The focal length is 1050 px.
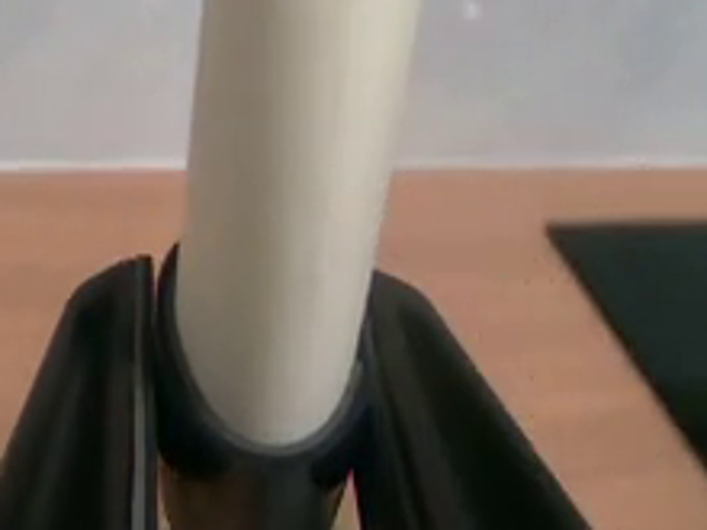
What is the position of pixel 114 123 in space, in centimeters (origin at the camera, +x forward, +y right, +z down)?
(69.7, -16.3, -9.6)

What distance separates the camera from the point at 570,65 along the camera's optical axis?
0.71 metres

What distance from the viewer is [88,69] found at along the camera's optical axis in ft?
2.17

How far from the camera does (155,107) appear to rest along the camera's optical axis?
0.69m

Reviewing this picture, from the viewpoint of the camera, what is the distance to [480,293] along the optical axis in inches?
24.46

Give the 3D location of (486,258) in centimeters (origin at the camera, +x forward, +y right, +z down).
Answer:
(64.5, 7.7, -0.3)

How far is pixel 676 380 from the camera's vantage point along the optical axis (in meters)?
0.59

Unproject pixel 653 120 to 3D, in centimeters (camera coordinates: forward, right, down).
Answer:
(75.9, 19.9, -9.7)

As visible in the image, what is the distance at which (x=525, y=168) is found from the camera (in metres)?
0.73

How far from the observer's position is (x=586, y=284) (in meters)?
0.65

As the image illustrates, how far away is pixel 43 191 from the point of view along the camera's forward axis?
0.68m

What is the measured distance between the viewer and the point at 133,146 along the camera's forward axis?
713mm
